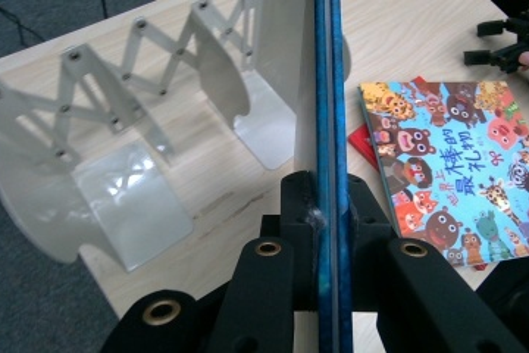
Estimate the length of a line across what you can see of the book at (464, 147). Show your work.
Actual span ≈ 26.3 cm
Endpoints: (447, 83), (495, 260)
Apparent span = √((495 − 447)² + (260 − 83)²) = 183 px
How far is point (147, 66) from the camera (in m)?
0.437
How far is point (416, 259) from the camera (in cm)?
6.8
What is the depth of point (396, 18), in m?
0.557
